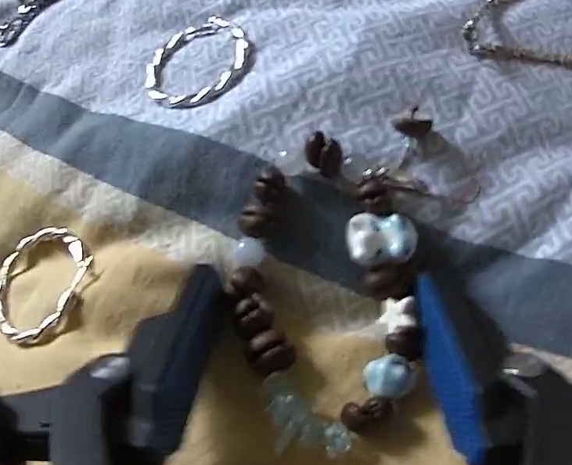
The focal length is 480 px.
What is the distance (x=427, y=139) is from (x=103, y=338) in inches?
4.07

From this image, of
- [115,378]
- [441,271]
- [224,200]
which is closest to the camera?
[115,378]

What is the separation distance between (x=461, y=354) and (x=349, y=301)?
0.04 metres

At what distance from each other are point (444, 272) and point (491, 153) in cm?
3.9

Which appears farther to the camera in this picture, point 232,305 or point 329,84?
point 329,84

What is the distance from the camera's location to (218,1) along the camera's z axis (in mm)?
171

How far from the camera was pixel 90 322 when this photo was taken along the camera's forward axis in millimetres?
124

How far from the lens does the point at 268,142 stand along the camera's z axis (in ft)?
0.45

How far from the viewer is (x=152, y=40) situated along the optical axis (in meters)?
0.17

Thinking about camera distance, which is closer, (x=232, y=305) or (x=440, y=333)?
(x=440, y=333)

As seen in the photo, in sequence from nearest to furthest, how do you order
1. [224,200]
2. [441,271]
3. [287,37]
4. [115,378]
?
[115,378] → [441,271] → [224,200] → [287,37]

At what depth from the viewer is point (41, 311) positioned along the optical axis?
12.9cm

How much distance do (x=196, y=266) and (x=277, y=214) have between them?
0.03m

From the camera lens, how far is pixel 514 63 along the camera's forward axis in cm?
13.4

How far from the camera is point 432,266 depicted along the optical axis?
112mm

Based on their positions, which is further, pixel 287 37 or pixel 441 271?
pixel 287 37

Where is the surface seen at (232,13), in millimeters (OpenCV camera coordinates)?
(-21, -81, 166)

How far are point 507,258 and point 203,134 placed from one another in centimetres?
9.4

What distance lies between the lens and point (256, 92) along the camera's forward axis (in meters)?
0.15

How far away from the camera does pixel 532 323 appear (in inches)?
4.00

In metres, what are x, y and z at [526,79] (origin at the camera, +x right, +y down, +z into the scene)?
(0.075, -0.045, 0.130)

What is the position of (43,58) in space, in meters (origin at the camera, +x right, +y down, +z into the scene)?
(-0.108, -0.072, 0.182)

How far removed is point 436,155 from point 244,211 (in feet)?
0.18
